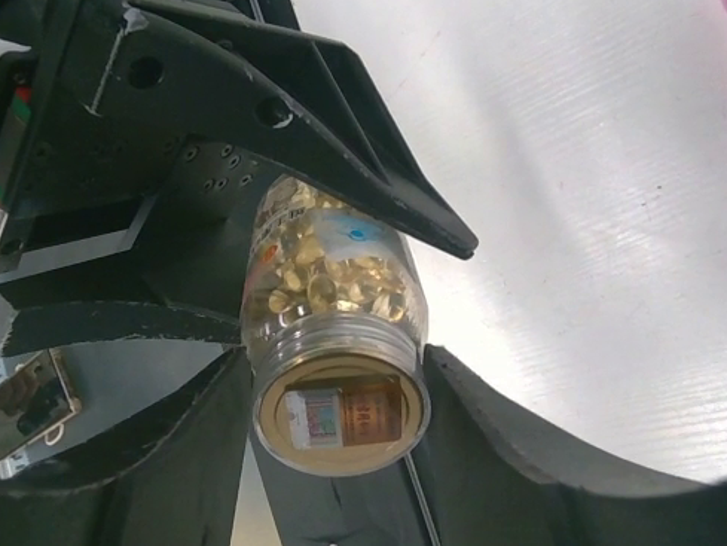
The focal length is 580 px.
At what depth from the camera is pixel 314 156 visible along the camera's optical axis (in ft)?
0.489

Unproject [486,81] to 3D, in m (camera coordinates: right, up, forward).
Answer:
(0.080, 0.125, 0.384)

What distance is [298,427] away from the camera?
0.435ft

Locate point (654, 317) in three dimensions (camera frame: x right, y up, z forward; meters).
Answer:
(0.170, -0.026, 0.343)

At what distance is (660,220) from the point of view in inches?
13.42

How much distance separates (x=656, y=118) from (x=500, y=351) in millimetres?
168

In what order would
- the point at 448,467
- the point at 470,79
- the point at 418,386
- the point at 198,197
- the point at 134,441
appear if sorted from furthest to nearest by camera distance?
the point at 470,79 → the point at 198,197 → the point at 418,386 → the point at 448,467 → the point at 134,441

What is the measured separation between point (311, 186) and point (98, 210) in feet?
0.215

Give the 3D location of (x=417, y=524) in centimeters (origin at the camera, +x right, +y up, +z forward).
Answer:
(3.9, -18.3, 41.7)

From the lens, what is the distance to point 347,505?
441 mm

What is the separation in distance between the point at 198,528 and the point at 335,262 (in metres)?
0.076

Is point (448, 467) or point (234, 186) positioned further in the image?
point (234, 186)

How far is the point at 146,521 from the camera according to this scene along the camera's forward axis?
2.57 inches

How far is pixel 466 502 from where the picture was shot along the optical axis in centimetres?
9.5

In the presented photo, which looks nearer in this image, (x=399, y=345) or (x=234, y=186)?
(x=399, y=345)

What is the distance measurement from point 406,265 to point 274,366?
0.050 m

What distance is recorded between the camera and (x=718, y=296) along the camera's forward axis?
0.329 meters

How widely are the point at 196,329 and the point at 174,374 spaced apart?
1.203 feet

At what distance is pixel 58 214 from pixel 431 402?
0.111 m

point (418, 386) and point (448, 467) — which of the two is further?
point (418, 386)

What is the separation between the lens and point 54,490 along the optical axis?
0.192 feet

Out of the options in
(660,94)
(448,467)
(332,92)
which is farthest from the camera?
(660,94)

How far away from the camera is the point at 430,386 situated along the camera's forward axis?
5.10 inches
